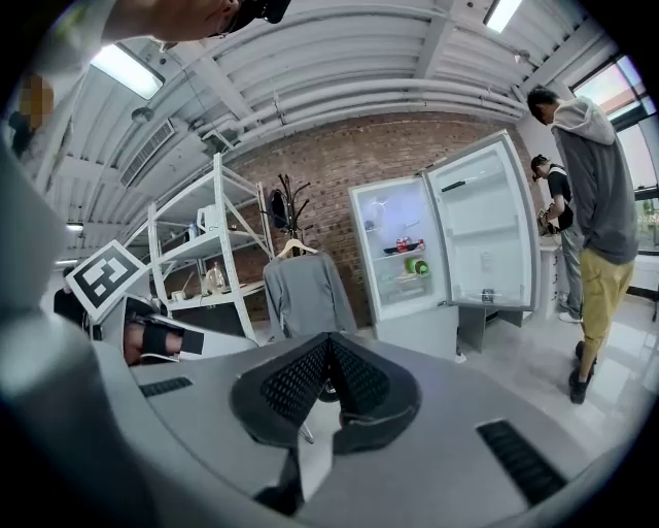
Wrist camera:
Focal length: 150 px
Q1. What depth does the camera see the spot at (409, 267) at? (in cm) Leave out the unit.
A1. 109.3

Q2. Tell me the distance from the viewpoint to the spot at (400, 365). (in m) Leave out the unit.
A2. 0.064

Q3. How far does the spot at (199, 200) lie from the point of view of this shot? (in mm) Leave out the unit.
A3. 1032

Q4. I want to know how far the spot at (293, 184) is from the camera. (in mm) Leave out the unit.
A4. 1394

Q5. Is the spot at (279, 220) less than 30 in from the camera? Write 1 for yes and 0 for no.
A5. 0

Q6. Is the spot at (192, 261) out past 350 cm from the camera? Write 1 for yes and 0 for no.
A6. 0

